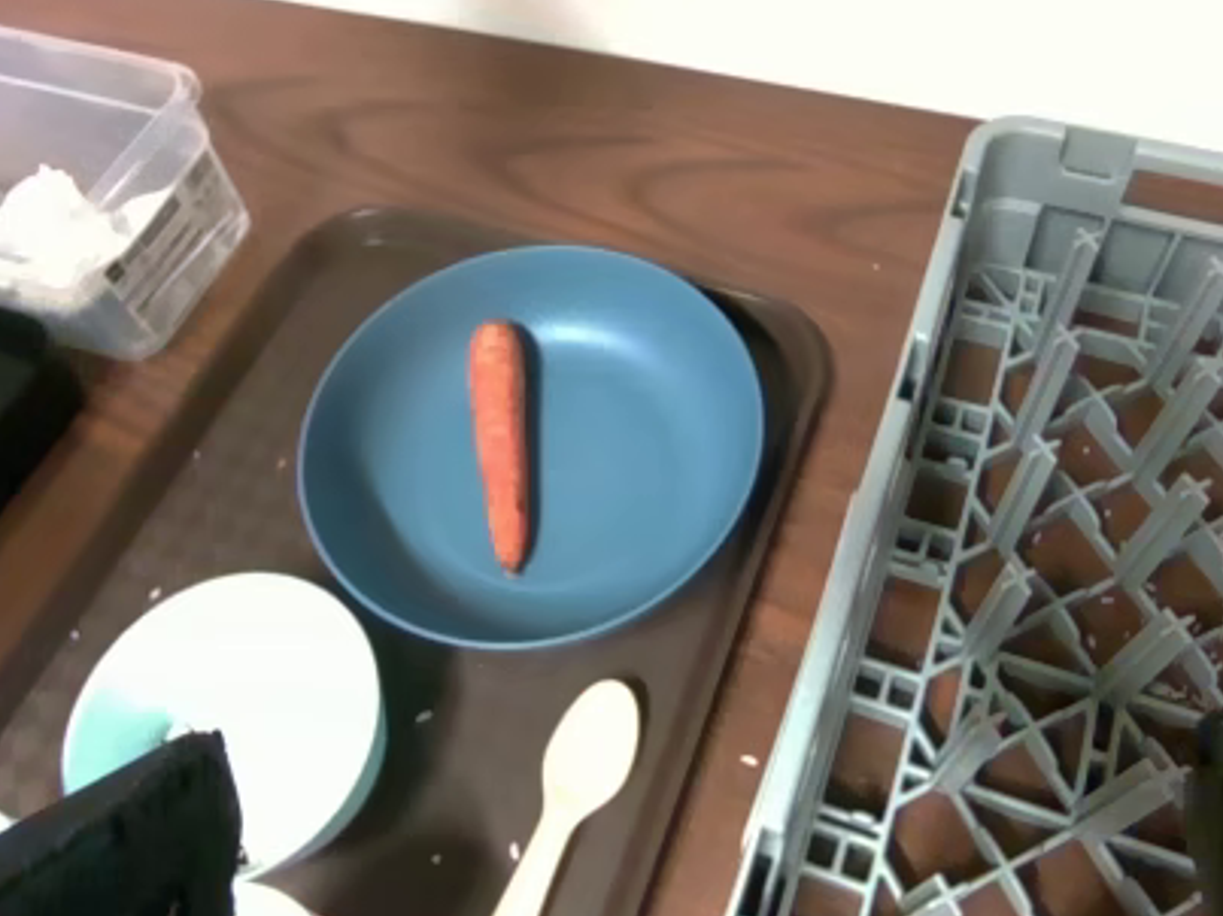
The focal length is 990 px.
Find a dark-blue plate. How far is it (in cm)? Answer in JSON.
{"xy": [644, 386], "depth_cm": 48.7}
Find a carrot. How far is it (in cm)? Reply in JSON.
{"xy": [496, 371], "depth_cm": 47.1}
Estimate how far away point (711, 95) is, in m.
0.600
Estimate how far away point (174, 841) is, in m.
0.087
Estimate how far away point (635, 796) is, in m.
0.389
